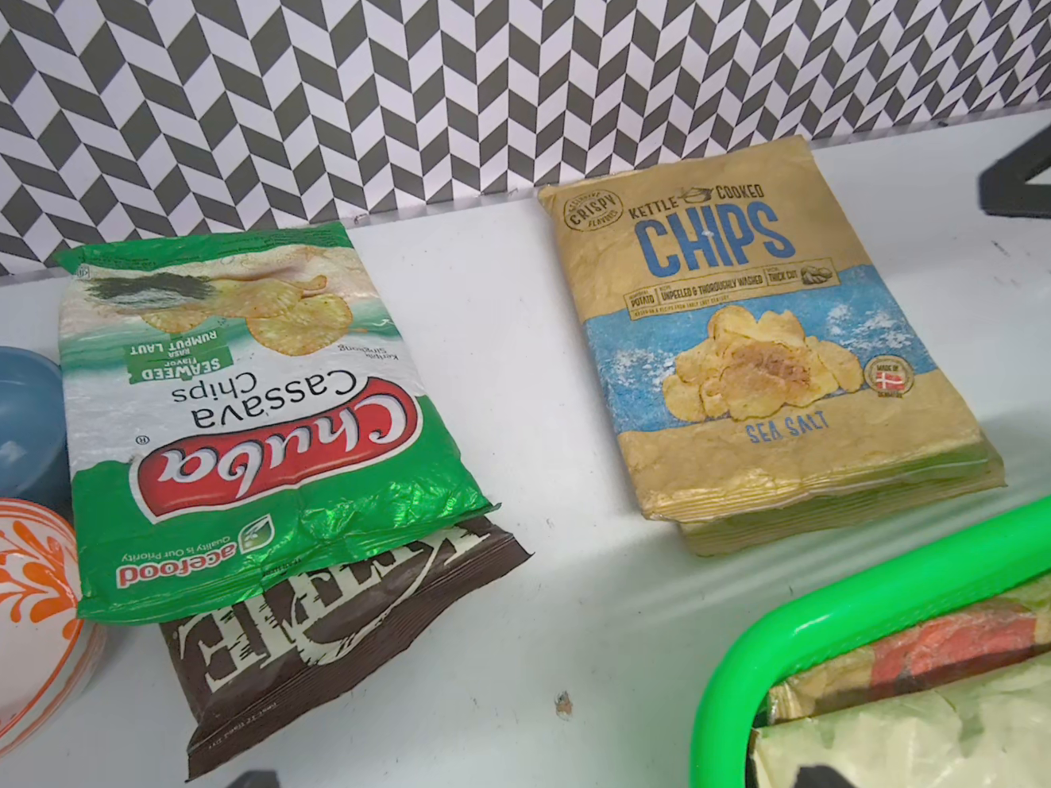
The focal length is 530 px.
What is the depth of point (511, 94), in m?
0.422
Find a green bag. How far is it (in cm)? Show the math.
Pixel: (267, 456)
Endpoints: (68, 438), (433, 406)
Size in the image = √((433 - 68)² + (438 - 406)²) = 366 px
Real size ≈ 20.0 cm
Distance = focal length · real size / size in the image = 530 · 20.0 / 366 = 29.0 cm
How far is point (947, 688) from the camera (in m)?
0.214
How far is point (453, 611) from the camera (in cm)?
29.9
